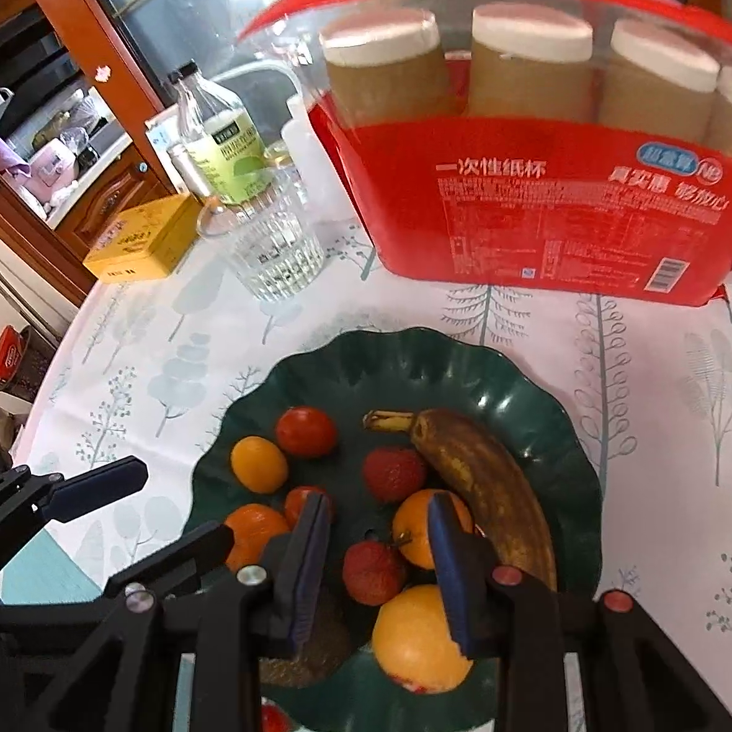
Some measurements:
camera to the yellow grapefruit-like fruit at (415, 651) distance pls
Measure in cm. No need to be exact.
That's 14 cm.
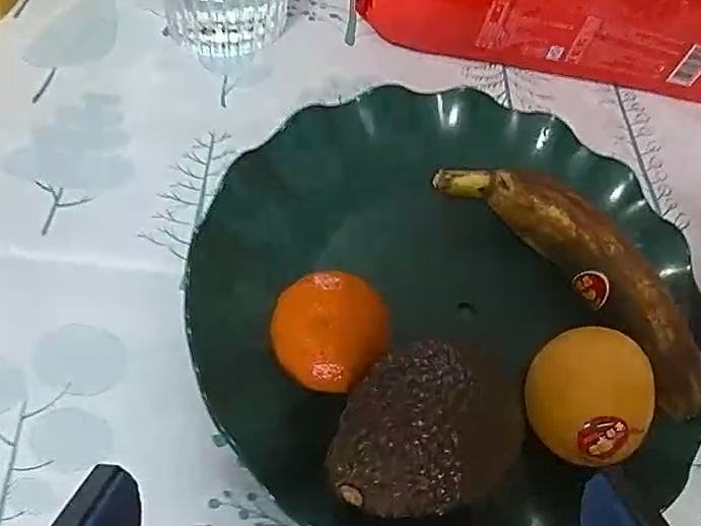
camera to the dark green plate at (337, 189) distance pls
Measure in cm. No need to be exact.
That's 30 cm.
